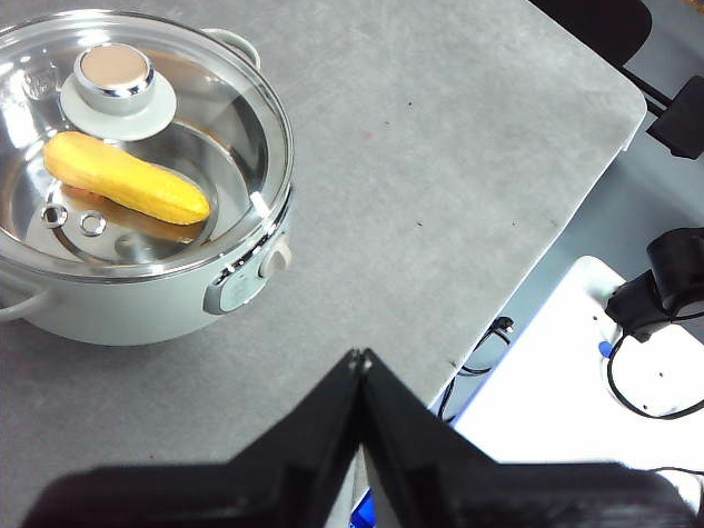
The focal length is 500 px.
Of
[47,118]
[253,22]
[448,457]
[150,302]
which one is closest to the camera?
[448,457]

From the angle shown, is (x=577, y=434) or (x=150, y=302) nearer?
(x=150, y=302)

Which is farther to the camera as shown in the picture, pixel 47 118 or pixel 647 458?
pixel 647 458

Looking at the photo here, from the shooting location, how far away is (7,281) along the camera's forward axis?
0.316m

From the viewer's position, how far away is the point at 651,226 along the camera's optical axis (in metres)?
1.860

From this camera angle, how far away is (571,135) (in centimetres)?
70.7

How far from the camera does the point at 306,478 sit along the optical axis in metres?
0.068

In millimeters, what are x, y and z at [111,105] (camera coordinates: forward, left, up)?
(320, 150, 99)

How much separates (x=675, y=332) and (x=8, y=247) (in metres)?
0.647

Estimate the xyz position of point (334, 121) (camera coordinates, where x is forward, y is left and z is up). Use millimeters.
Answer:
(604, 21, 170)

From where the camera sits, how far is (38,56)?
1.243 ft

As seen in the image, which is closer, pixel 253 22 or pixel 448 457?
pixel 448 457

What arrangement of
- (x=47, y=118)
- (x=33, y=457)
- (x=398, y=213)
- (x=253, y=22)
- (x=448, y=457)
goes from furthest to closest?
(x=253, y=22) > (x=398, y=213) > (x=47, y=118) > (x=33, y=457) > (x=448, y=457)

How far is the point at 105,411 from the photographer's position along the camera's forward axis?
398mm

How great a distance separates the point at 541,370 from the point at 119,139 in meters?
0.436

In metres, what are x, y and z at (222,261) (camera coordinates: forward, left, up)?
(0.346, 0.088, 0.002)

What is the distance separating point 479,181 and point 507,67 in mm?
235

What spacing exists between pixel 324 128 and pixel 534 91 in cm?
33.8

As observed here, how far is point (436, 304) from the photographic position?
1.713 ft

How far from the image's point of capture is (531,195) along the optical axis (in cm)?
63.2

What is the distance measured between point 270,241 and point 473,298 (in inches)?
9.92

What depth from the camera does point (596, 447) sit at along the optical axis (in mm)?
493

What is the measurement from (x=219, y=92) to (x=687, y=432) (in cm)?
57.5
